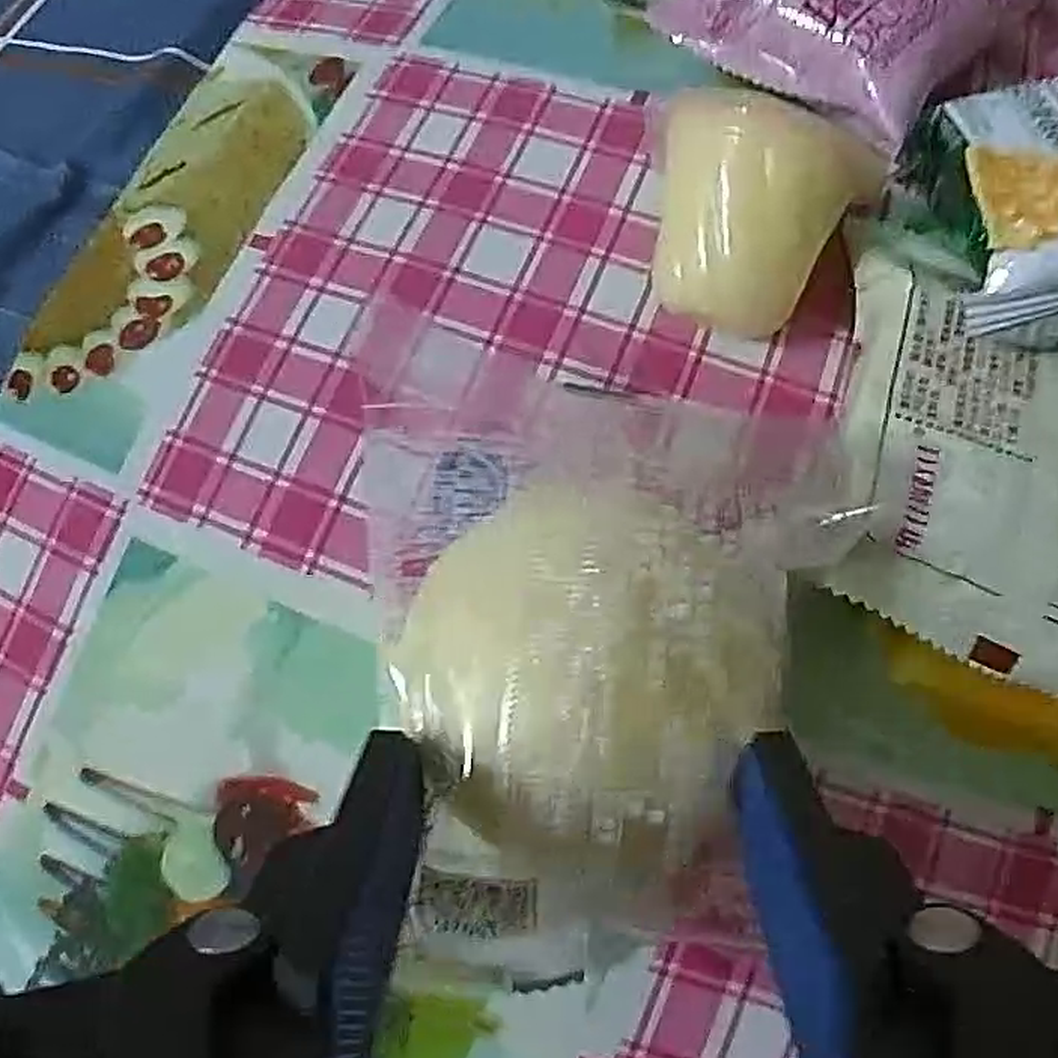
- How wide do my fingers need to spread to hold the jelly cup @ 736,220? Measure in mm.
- 34mm
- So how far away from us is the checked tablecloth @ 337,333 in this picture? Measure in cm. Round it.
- 18cm
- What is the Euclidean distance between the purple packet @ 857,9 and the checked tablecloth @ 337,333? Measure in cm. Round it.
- 13cm
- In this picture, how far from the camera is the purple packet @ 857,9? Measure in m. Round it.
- 0.17m
